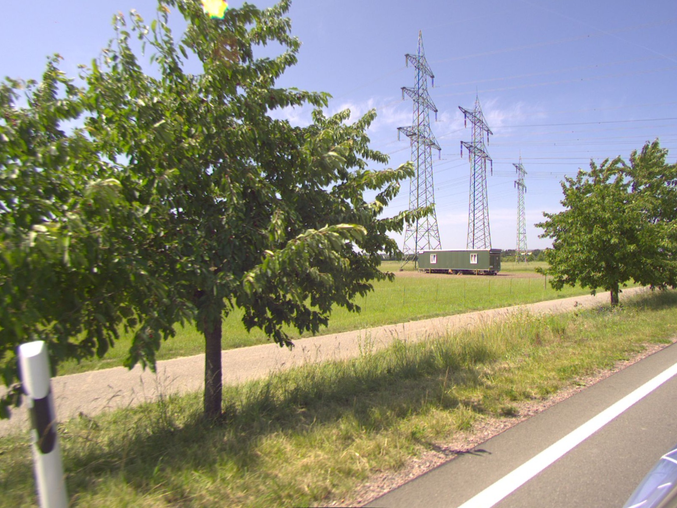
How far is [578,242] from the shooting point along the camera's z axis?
46.6 ft

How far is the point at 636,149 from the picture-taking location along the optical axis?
587 inches

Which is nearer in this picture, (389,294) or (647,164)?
(647,164)

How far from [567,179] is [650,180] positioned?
3.10 meters

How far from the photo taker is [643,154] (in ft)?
46.4

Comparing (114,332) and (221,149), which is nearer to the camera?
(221,149)

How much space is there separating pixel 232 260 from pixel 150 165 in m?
1.39

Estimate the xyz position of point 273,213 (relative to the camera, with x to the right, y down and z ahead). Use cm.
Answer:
(-65, -39, 415)

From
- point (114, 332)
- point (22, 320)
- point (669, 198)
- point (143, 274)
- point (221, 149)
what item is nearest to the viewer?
point (143, 274)

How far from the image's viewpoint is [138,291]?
343cm

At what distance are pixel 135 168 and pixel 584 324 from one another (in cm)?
941

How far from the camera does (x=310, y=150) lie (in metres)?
4.75

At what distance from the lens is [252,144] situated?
14.9 ft

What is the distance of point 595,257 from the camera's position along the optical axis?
14469 mm

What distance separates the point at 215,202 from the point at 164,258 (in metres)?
1.02

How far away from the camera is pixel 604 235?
13.0 metres

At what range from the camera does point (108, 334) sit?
12.8 metres

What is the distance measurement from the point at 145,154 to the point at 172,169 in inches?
27.4

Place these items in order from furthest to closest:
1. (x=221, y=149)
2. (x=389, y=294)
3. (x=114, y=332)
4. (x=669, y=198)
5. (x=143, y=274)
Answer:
1. (x=389, y=294)
2. (x=669, y=198)
3. (x=114, y=332)
4. (x=221, y=149)
5. (x=143, y=274)

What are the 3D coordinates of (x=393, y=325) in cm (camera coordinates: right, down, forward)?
(200, 251, 1547)

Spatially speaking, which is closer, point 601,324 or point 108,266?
point 108,266

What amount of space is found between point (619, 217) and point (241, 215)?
1312cm

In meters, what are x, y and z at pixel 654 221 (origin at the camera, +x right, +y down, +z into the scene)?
(10.81, -1.08, 14.40)
